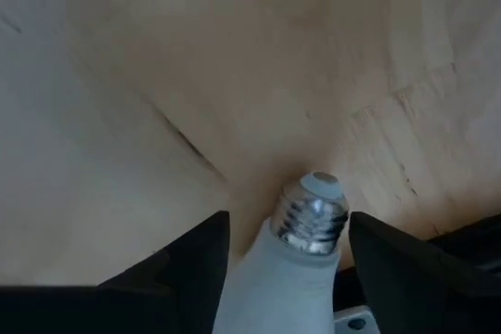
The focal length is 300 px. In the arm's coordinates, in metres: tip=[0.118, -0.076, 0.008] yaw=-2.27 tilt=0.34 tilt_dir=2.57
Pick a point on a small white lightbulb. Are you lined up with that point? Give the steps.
Small white lightbulb: at (277, 283)
Spot straight below the gripper: (287, 200)
Gap right in the picture ≈ -0.003 m
Gap up in the picture ≈ -0.032 m
Picture right, in the arm's axes = (cos(yaw), sin(yaw)) = (cos(-2.27), sin(-2.27)) = (-0.644, -0.765)
Picture up, in the arm's axes = (-sin(yaw), cos(yaw)) = (0.765, -0.644)
Move = gap right · picture right + gap up · picture up = -0.003 · (-0.644, -0.765) + (-0.032) · (0.765, -0.644) = (-0.023, 0.023) m
New position = tip + move = (0.118, -0.076) + (-0.023, 0.023) = (0.095, -0.053) m
Distance to move = √((-0.023)² + 0.023²) = 0.033 m
Lined up (within 0.02 m)? 0.033 ≥ 0.02, so no
